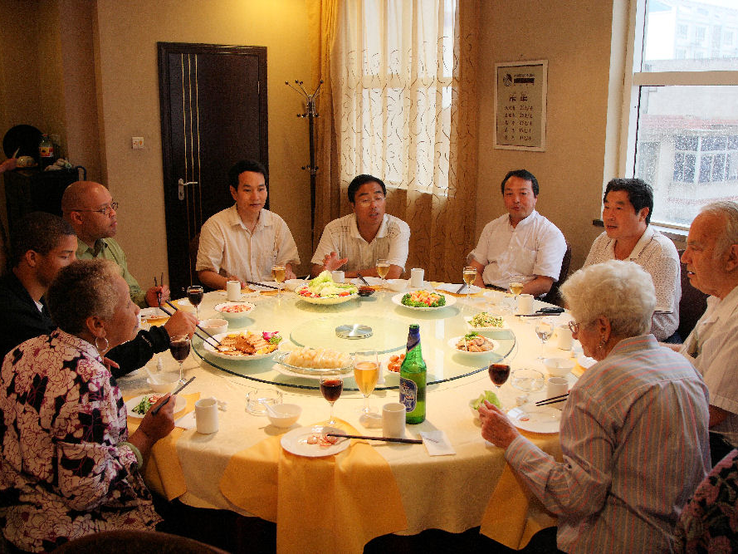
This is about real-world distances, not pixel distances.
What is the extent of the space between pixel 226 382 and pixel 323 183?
421 centimetres

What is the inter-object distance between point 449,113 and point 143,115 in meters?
2.68

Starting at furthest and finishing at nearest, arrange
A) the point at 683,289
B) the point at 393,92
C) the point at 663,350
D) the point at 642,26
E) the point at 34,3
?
the point at 34,3, the point at 393,92, the point at 642,26, the point at 683,289, the point at 663,350

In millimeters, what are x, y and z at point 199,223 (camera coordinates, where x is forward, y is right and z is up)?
(6206, -1538, 490)

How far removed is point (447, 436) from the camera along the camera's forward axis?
6.20ft

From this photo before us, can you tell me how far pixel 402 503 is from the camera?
176 cm

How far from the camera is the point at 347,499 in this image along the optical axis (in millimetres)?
1747

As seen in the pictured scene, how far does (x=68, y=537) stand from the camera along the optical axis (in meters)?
1.71

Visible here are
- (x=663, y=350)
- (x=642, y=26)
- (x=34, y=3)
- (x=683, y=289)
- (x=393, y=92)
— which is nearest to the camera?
(x=663, y=350)

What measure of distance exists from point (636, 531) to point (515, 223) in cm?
255

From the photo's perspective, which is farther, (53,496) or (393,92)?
(393,92)

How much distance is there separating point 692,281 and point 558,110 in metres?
2.39

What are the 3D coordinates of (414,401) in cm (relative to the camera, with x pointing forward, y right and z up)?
(193, 13, -35)

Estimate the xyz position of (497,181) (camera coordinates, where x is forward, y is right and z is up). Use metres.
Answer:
(4.86, 0.92, 0.69)

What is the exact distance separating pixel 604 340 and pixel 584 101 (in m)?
2.83

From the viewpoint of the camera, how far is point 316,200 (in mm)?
6450

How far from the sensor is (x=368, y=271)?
3913 millimetres

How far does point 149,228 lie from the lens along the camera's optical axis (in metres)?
6.06

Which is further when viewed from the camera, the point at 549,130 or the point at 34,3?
the point at 34,3

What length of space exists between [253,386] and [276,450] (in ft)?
1.39

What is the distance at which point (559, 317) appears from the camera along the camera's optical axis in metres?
2.88

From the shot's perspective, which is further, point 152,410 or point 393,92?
point 393,92

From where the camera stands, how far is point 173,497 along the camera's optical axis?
6.10 ft
